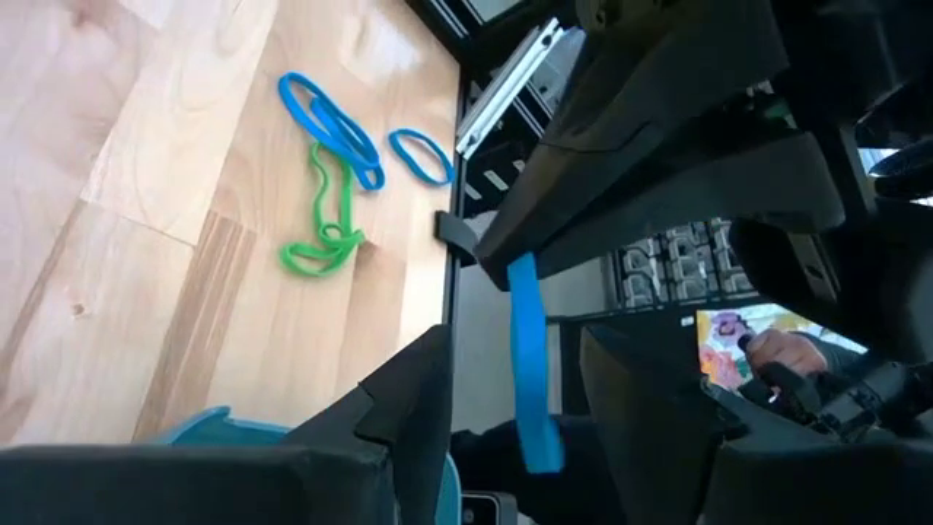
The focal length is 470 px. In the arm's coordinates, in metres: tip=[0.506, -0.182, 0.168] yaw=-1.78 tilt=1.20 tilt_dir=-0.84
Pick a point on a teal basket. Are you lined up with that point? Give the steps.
Teal basket: at (193, 432)
Where the gripper would land if lowered straight down: (156, 423)
Offset right in the image ~ -0.011 m (as if seen from straight overhead; perspective puts the point's pixel right of the landing spot)
Offset up in the image ~ -0.011 m
Image right, in the arm's axes = (cos(yaw), sin(yaw)) = (cos(-1.78), sin(-1.78)) = (-0.208, -0.978)
Image up, in the arm's axes = (-sin(yaw), cos(yaw)) = (0.978, -0.208)
Move = offset right * image right + offset up * image up = -0.011 * (-0.208, -0.978) + (-0.011) * (0.978, -0.208) = (-0.008, 0.013) m
Target = tip + move = (0.506, -0.182) + (-0.008, 0.013) = (0.498, -0.169) m
Distance to move = sqrt((-0.008)**2 + 0.013**2) = 0.015 m
Lined up (within 0.02 m)? 0.015 < 0.02, so yes
